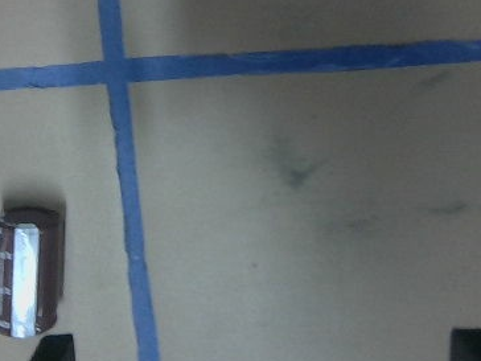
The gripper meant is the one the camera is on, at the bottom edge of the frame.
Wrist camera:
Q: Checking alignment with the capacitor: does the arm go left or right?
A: left
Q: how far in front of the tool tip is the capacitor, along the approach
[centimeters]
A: 10.3
